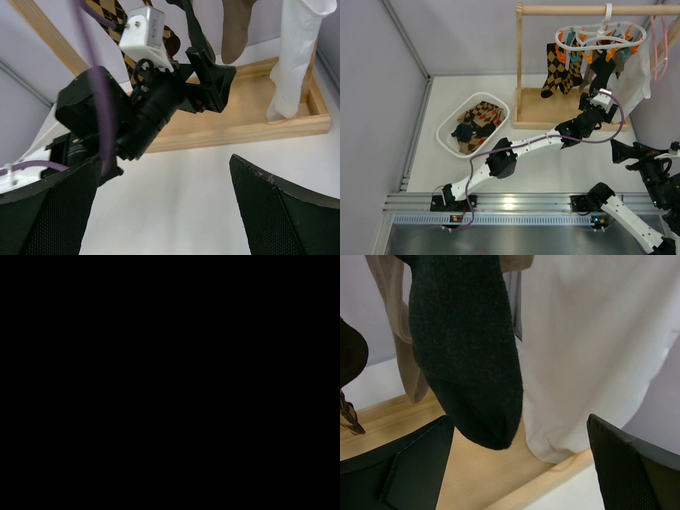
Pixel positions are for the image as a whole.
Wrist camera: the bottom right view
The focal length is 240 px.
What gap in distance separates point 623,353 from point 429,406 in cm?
33.3

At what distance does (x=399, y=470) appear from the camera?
0.09 m

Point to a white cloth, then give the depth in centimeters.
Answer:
(605, 335), 21.1 centimeters

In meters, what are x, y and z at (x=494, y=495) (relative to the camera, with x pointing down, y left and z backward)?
(0.162, 0.023, -0.335)

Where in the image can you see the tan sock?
[403,353]

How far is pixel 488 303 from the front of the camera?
0.11 meters

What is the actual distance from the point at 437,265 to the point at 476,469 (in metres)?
0.31

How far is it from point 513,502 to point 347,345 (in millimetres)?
242

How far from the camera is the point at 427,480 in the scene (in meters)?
0.11

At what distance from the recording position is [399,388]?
18.29 inches

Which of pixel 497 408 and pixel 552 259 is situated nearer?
pixel 497 408

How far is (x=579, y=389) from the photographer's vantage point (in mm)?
269

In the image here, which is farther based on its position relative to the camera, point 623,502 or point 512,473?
point 512,473

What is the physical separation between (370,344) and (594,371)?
466 millimetres

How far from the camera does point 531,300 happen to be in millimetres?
341

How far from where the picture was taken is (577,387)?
27.2cm

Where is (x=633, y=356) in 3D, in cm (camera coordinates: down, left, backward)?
(-2.1, -9.8, -18.6)

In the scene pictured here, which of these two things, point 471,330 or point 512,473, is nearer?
point 471,330

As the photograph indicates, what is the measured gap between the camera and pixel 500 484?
346 mm

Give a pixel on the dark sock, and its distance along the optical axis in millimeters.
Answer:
(471, 353), 123 millimeters
